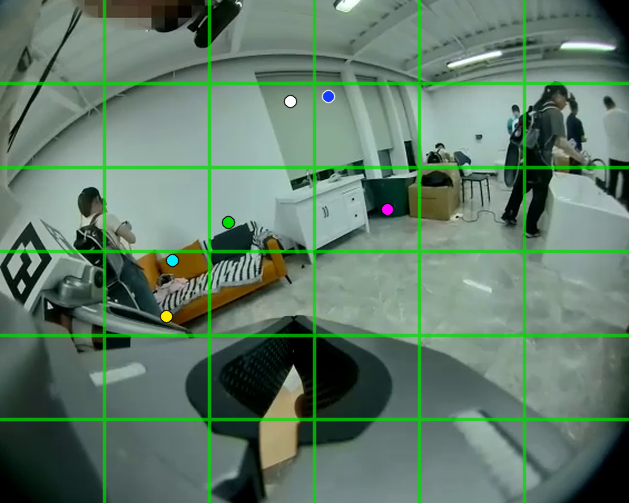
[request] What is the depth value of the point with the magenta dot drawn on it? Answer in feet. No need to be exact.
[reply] Approx. 8 feet
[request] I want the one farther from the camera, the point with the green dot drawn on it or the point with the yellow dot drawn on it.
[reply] The point with the green dot drawn on it
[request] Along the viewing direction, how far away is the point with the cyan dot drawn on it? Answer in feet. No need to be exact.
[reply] Approx. 5 feet
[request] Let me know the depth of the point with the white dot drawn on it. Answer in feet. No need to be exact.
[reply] Approx. 6 feet
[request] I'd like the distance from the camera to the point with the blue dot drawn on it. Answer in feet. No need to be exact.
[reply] Approx. 7 feet
